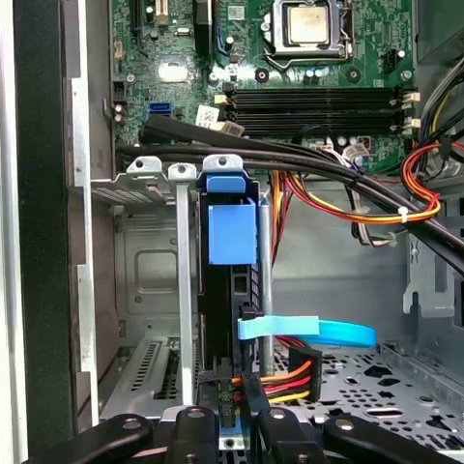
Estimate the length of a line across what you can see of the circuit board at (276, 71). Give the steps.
True size ≈ 24.1 cm
Opposite edges: (113, 71), (412, 71)
Size in pixels = 412 - 113 = 299 px
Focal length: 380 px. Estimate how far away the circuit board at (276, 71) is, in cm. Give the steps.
Depth = focal length * true size / size in pixels = 380 * 24.1 / 299 = 30.6 cm
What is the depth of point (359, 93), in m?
0.304
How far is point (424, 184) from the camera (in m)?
0.289
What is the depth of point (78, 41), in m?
0.154
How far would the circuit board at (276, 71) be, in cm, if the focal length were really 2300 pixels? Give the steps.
Depth = focal length * true size / size in pixels = 2300 * 24.1 / 299 = 185.4 cm
